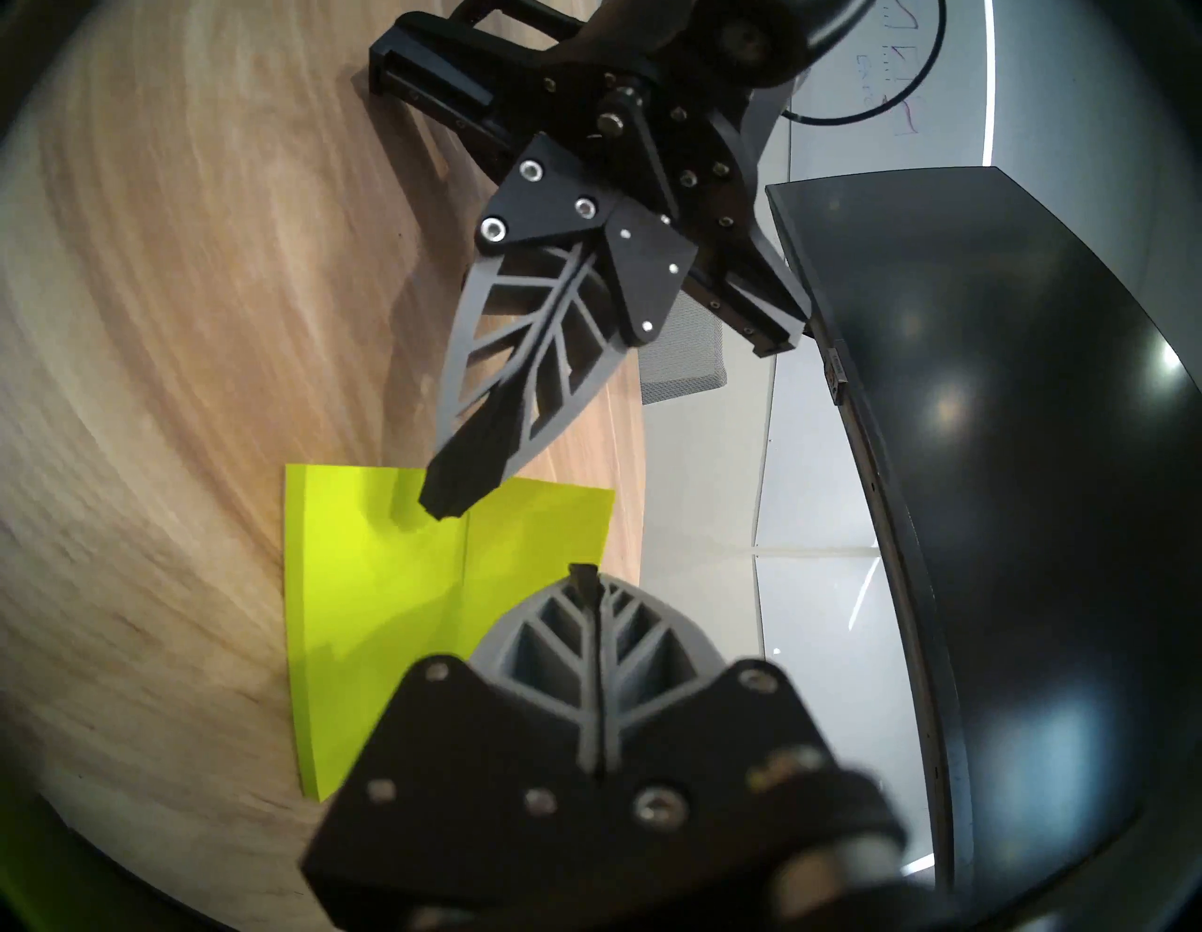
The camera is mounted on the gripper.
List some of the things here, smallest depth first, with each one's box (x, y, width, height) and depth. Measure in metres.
1. yellow-green paper sheet: [285, 465, 329, 335], 0.108 m
2. gray mesh panel: [639, 292, 88, 113], 1.212 m
3. whiteboard: [790, 0, 196, 180], 1.321 m
4. whiteboard: [755, 338, 122, 215], 2.546 m
5. whiteboard: [755, 556, 178, 306], 2.586 m

